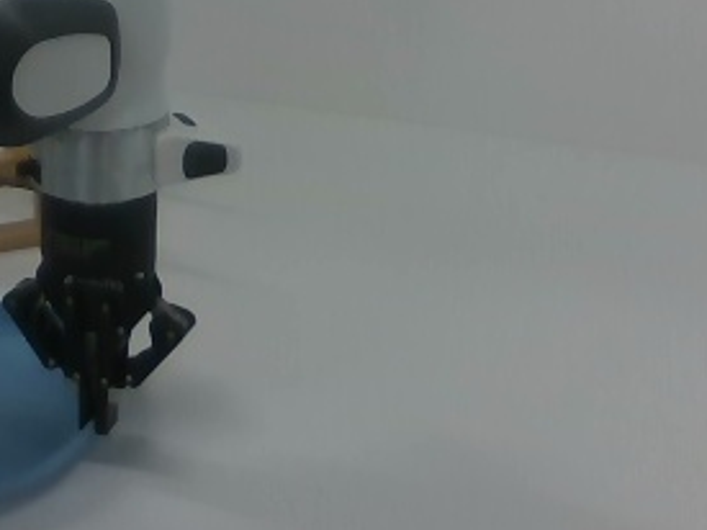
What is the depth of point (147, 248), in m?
0.978
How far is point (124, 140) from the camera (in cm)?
92.7
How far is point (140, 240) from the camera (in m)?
0.968
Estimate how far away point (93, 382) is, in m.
1.036
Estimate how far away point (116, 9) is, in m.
0.891
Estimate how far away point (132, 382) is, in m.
1.008
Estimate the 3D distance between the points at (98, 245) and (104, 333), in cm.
7.1
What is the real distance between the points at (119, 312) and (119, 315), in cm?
0.2
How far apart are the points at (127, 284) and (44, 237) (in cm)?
6.0
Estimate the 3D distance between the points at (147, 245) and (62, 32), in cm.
18.5
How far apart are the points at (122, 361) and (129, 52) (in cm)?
22.9
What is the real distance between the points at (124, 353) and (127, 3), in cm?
25.3
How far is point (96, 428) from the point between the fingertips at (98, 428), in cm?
1.3
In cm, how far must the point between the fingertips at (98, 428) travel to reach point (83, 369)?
5.2
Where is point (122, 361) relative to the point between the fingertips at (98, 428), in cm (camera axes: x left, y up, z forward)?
-1.6, 4.7, -1.9
